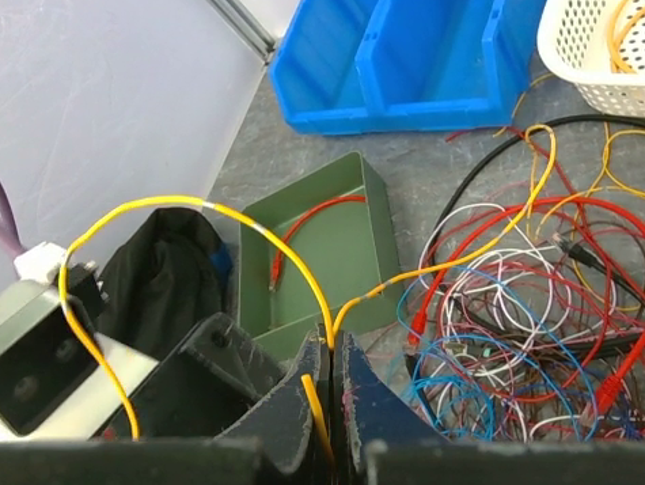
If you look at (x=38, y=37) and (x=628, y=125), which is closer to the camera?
(x=628, y=125)

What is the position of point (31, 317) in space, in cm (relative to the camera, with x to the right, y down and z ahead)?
(-9.9, 2.6, 18.2)

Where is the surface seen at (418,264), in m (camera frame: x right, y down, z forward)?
(0.102, 0.023, 0.559)

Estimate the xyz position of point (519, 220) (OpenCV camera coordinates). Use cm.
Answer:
(19.6, -2.2, 52.3)

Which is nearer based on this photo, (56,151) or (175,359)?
(175,359)

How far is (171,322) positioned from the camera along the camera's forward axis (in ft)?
2.108

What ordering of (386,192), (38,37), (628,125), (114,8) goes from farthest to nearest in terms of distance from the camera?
(114,8) → (38,37) → (386,192) → (628,125)

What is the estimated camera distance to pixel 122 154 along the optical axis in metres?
0.823

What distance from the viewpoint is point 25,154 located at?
0.721m

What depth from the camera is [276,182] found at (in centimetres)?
77.1

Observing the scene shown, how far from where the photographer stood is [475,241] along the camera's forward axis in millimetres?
541

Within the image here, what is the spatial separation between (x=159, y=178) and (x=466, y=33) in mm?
514

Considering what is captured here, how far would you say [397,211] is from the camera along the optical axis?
61.9 cm

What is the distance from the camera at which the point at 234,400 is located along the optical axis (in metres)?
0.212

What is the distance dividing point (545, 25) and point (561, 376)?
1.063 feet

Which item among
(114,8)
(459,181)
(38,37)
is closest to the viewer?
(459,181)

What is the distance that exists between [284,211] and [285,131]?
0.560 ft

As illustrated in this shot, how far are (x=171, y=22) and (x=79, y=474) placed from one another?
0.931 meters

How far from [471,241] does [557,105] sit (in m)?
0.174

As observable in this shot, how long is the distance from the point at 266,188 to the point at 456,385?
421 mm

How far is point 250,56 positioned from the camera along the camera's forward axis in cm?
98.6

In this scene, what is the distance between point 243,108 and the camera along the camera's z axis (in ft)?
3.221

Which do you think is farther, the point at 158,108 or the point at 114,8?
the point at 158,108
